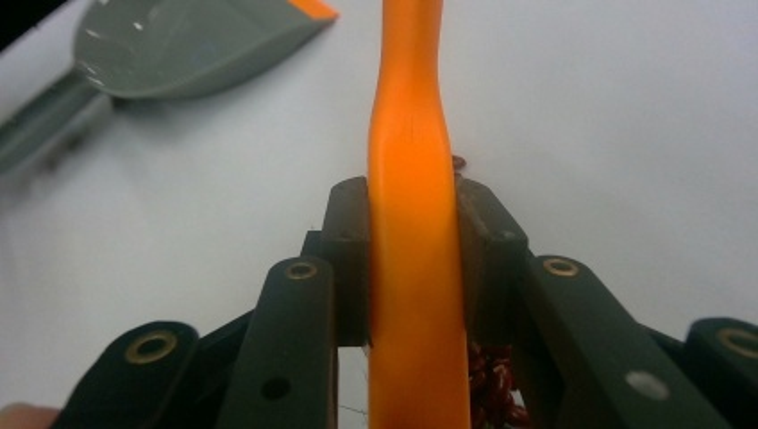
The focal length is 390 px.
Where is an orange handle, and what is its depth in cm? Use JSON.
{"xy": [417, 358], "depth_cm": 8.4}
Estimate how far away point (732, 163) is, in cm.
16.0
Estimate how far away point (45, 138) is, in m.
0.254
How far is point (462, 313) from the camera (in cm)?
8.8
